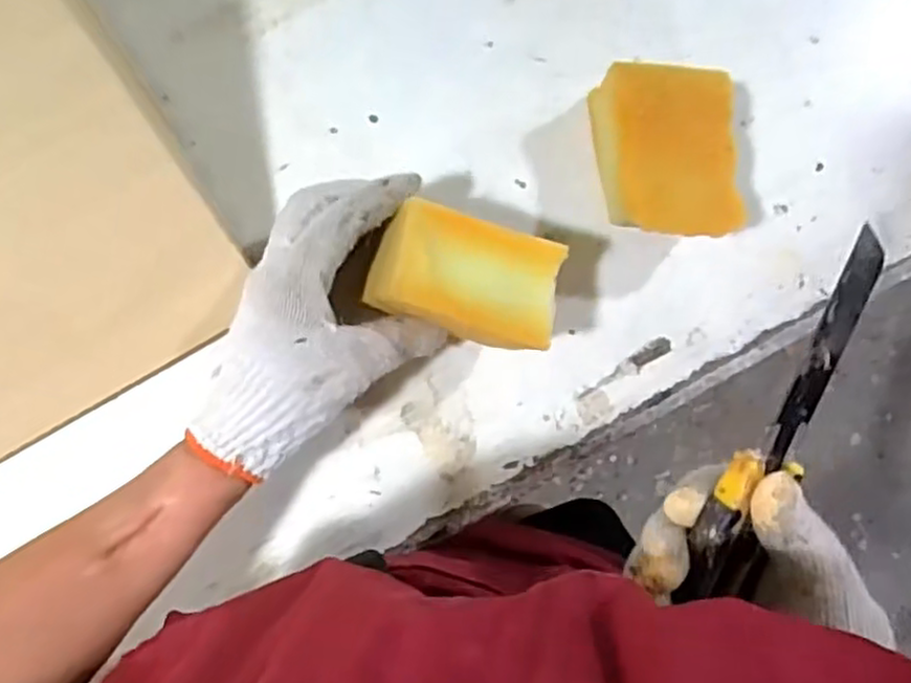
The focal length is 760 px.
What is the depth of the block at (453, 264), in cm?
36.2
